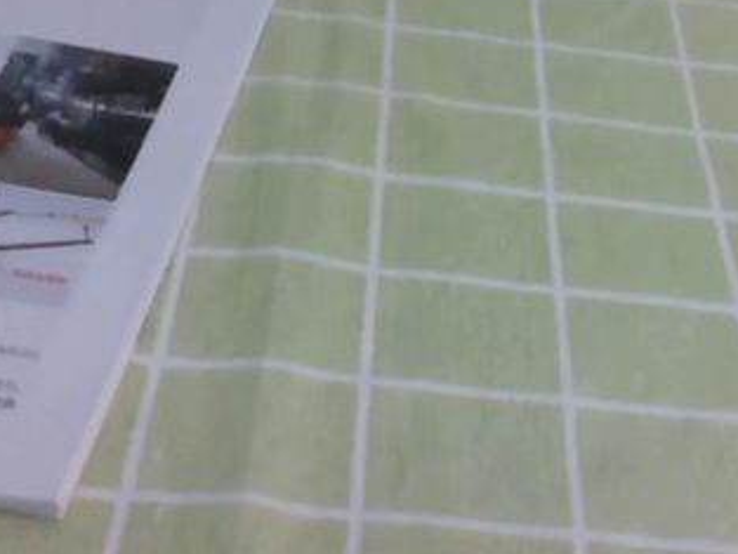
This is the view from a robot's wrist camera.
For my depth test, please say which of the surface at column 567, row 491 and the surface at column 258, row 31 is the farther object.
The surface at column 258, row 31.
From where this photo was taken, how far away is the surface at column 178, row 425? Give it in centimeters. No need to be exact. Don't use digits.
Thirty-two centimetres.
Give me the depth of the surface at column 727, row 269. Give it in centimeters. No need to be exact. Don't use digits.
Thirty-eight centimetres.
